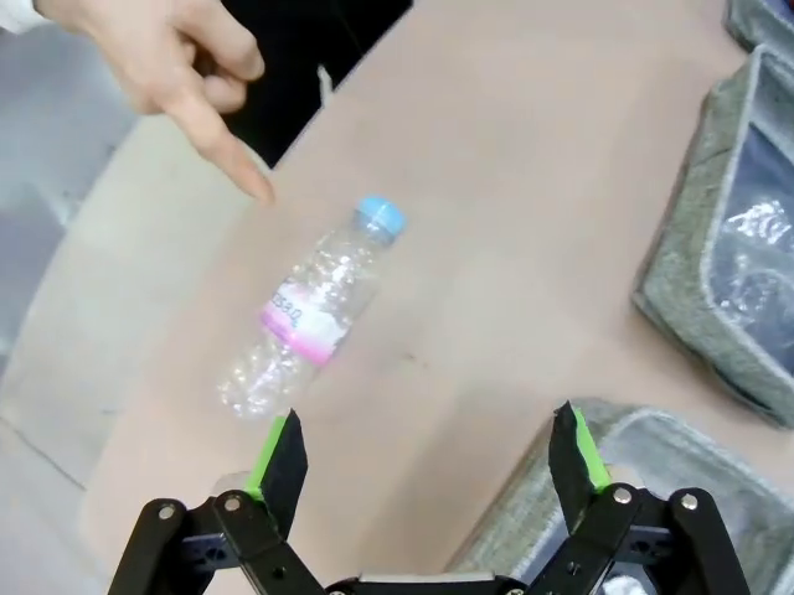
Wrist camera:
Prompt: What's the actual width across the bottle? (in mm) No need to be exact. Just the number.
Response: 54

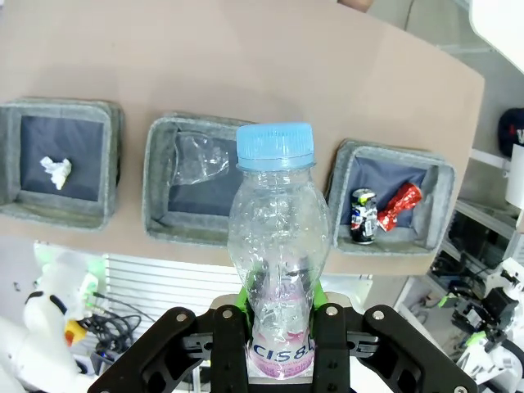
Prompt: What's the actual width across the blue cap? (in mm) No need to be exact. Just the number.
Response: 16

